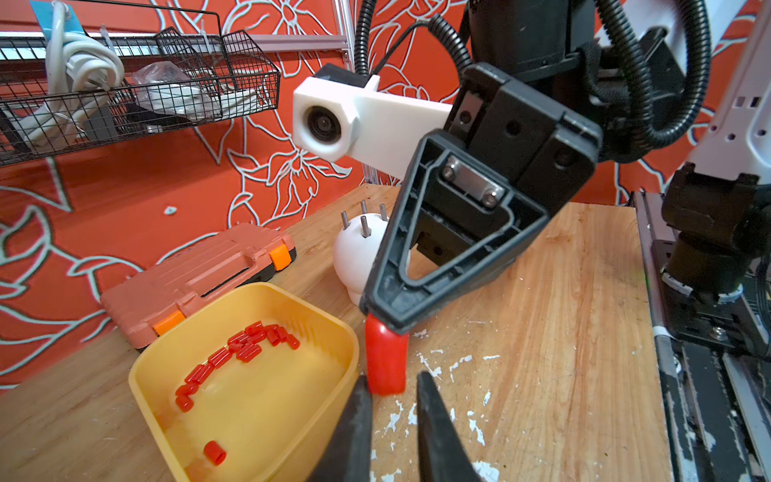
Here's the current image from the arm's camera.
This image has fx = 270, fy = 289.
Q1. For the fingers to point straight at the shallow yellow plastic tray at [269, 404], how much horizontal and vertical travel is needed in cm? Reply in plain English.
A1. In the plane normal to the approach direction, the tool must move to align with the shallow yellow plastic tray at [269, 404] by 13.5 cm to the left and 20.8 cm down.

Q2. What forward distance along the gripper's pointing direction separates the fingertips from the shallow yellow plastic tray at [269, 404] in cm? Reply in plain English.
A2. To be level with the shallow yellow plastic tray at [269, 404], the gripper must still advance 12.7 cm.

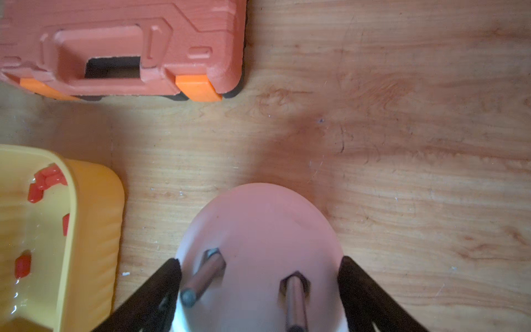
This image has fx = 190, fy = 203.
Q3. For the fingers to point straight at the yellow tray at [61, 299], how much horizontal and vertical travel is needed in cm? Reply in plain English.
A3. In the plane normal to the approach direction, the tool must move to align with the yellow tray at [61, 299] by 17.1 cm to the left and 8.2 cm down.

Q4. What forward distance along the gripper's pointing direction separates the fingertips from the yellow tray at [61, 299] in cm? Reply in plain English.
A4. To be level with the yellow tray at [61, 299], the gripper must still advance 3.0 cm.

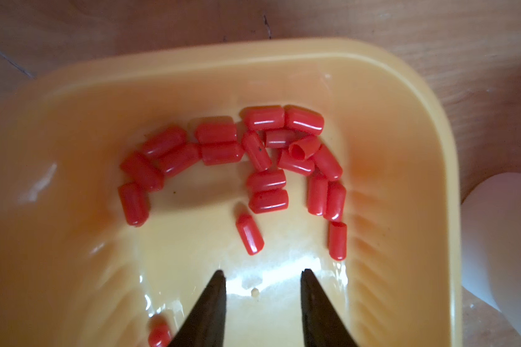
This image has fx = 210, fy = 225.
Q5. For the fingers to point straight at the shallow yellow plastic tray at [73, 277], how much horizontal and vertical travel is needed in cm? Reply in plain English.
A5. In the plane normal to the approach direction, the tool must move to align with the shallow yellow plastic tray at [73, 277] by 8.2 cm to the left and 0.4 cm up.

